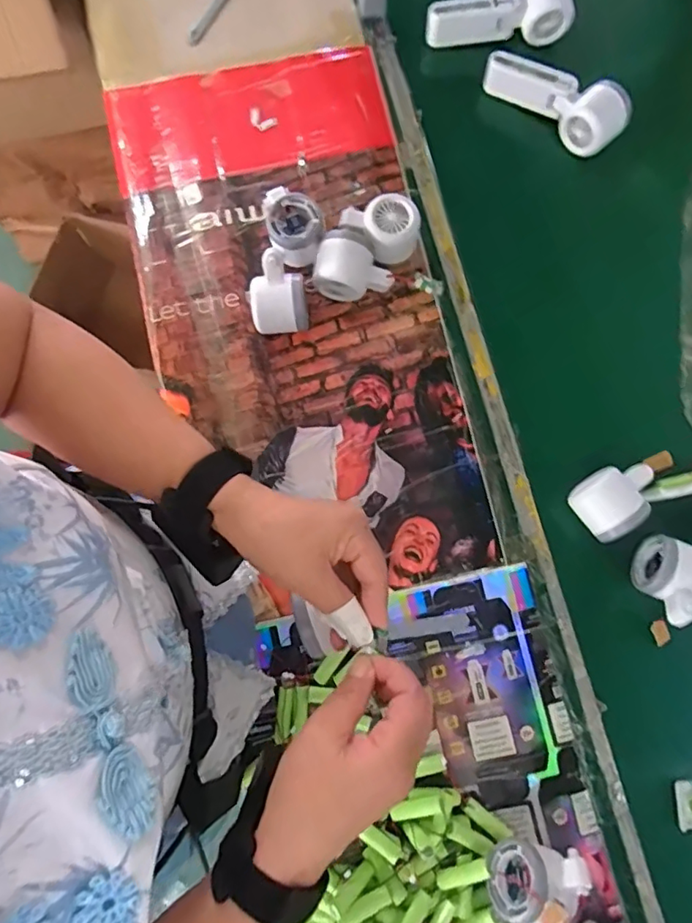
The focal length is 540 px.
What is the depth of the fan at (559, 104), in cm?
62.7
